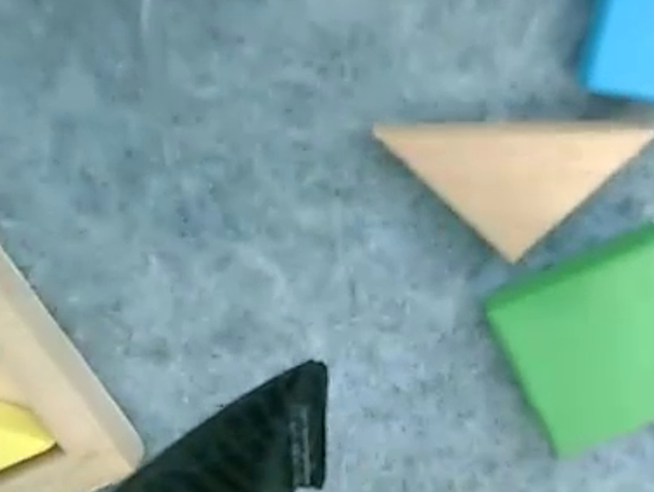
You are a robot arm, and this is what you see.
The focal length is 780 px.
Depth-wise, of the spot at pixel <301, 6> and the spot at pixel <49, 479>, the nearer is the spot at pixel <301, 6>.
The camera sees the spot at pixel <94, 144> at a depth of 5.8 inches.
The photo places the spot at pixel <324, 260> at a depth of 5.9 inches.
